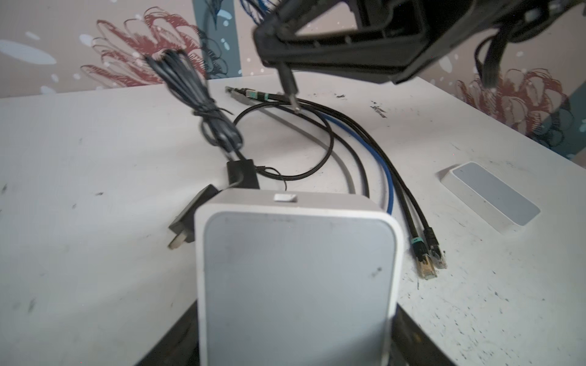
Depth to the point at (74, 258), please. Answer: The point at (74, 258) sits about 19.2 centimetres away.
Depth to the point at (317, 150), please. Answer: The point at (317, 150) sits about 34.2 centimetres away.
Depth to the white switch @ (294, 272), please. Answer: The white switch @ (294, 272) sits about 6.8 centimetres away.
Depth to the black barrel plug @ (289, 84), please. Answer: The black barrel plug @ (289, 84) sits about 11.2 centimetres away.
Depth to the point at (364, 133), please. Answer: The point at (364, 133) sits about 37.4 centimetres away.
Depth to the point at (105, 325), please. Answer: The point at (105, 325) sits about 16.3 centimetres away.
